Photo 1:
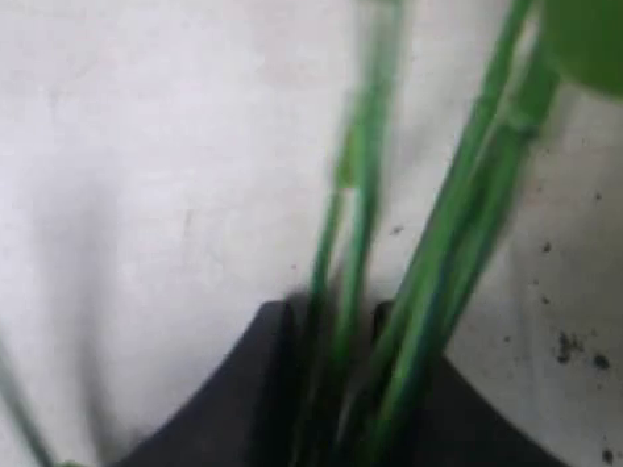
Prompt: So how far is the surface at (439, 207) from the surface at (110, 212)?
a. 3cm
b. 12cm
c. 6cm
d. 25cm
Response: c

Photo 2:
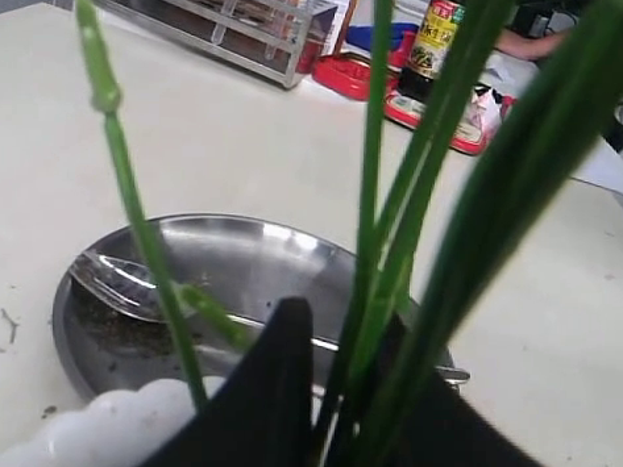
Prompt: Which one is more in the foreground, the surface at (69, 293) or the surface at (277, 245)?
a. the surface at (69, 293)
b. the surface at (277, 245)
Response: a

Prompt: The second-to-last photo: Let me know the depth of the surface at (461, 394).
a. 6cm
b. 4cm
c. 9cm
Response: c

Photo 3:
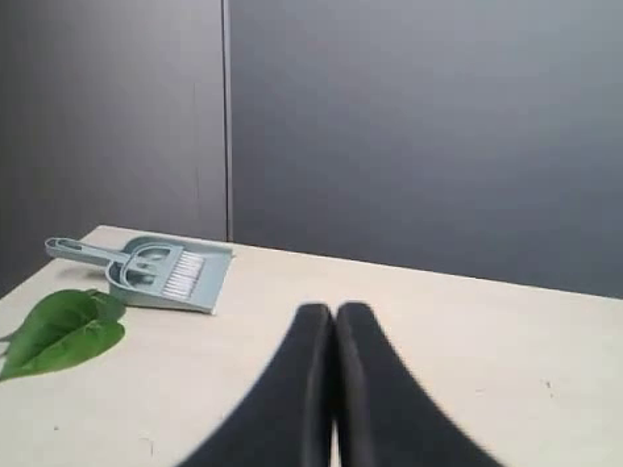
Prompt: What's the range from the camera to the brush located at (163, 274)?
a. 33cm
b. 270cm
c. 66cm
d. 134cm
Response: c

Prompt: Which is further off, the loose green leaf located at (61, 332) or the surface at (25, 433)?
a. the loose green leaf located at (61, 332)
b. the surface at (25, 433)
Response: a

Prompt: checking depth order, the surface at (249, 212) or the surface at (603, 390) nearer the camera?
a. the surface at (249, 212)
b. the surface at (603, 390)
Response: b

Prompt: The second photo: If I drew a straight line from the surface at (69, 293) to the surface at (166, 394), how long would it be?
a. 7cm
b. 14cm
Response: b

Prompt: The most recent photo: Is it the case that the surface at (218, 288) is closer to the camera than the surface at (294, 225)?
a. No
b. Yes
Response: b

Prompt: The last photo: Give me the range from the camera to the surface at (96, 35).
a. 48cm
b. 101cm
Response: b

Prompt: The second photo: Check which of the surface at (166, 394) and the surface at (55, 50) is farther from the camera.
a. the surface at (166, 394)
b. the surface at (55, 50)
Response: b

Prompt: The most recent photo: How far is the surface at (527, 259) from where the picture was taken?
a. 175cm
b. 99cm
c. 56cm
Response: b

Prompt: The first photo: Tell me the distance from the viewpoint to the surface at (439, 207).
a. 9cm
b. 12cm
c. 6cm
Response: b

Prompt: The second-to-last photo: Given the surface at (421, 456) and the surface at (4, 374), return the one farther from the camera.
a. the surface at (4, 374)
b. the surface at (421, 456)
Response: a

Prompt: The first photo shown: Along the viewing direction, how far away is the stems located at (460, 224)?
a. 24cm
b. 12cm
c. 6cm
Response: b

